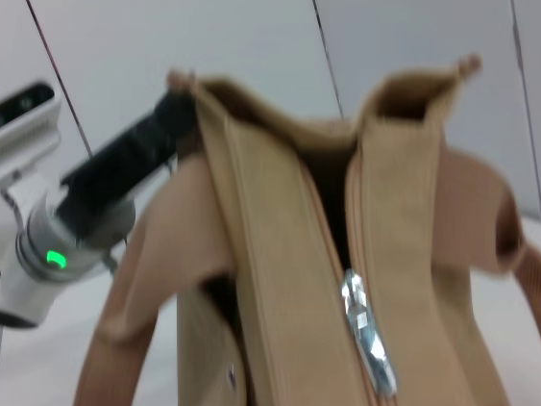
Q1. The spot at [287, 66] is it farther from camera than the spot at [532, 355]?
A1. Yes

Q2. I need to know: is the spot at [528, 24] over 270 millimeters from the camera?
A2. Yes

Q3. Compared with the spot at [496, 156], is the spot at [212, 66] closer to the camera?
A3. No

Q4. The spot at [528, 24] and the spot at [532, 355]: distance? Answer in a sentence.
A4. The estimated distance from the spot at [532, 355] to the spot at [528, 24] is 318 millimeters.

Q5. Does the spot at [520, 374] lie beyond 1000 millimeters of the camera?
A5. No

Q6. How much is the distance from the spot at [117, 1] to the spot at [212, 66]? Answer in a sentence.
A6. In the real scene, the spot at [117, 1] and the spot at [212, 66] are separated by 162 millimeters, point to point.

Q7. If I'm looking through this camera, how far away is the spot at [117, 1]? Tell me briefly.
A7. The spot at [117, 1] sits 822 millimeters from the camera.

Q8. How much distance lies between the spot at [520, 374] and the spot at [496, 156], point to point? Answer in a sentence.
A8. The spot at [496, 156] lies at a distance from the spot at [520, 374] of about 314 millimeters.

